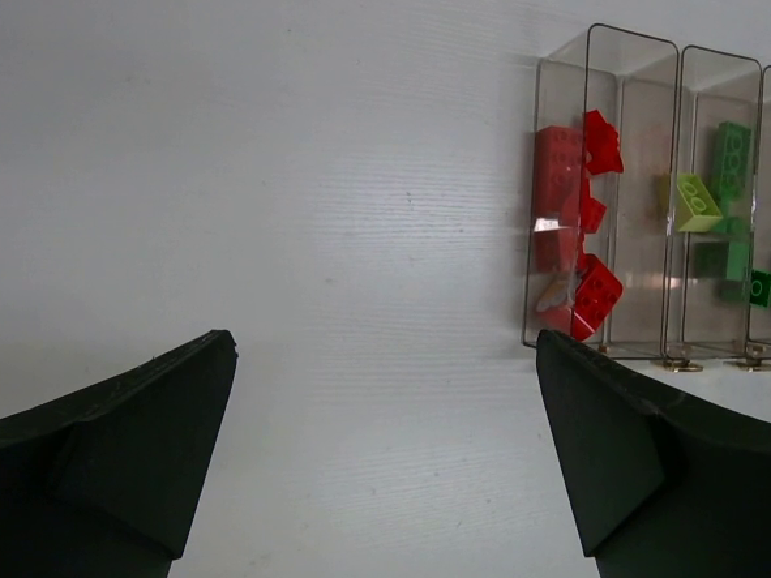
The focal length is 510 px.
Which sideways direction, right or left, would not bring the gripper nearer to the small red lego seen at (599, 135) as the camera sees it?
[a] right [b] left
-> b
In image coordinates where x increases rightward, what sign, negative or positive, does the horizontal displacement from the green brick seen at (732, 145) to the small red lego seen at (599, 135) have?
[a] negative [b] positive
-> a
